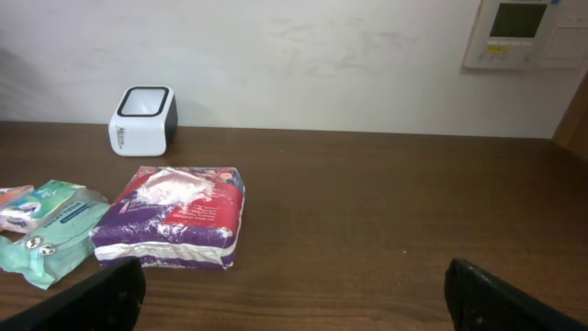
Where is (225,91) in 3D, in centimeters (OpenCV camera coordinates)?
(-13.2, -14.6, 59.7)

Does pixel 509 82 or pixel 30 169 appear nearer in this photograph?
pixel 30 169

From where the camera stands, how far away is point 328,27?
0.539 meters

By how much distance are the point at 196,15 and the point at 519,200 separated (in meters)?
0.607

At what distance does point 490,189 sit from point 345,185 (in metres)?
0.224

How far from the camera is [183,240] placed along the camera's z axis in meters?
0.281

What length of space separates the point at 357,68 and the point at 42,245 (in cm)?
53.6

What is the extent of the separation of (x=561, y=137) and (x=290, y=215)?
632 millimetres

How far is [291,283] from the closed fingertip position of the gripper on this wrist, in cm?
21.4

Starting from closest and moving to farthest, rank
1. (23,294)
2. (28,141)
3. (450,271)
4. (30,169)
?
(450,271)
(23,294)
(30,169)
(28,141)

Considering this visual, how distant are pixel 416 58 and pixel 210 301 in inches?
21.23

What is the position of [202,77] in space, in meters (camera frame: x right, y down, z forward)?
(-0.174, -0.170, 0.583)

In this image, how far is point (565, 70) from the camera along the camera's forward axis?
1.888ft

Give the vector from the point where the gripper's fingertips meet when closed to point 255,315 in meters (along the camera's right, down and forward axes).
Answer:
(-0.031, 0.099, 0.167)

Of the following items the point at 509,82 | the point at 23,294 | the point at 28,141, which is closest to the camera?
the point at 23,294

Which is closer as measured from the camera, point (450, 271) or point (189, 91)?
point (450, 271)

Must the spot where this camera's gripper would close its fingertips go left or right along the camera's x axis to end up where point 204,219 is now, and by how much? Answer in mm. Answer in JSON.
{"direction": "left", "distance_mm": 83}

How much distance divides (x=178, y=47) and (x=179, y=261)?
42.1 centimetres

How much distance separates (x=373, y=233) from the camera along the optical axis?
359 millimetres

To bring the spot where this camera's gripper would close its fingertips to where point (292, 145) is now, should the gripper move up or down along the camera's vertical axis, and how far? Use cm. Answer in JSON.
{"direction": "up", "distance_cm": 7.0}

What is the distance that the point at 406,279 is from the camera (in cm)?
30.2

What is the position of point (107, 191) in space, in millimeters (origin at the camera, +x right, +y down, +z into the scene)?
(-259, 38, 416)

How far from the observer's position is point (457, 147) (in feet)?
1.920

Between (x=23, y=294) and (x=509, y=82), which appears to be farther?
(x=509, y=82)

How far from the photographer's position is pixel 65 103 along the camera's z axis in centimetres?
61.0

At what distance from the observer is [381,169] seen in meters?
0.499

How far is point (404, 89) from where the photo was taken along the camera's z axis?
23.39 inches
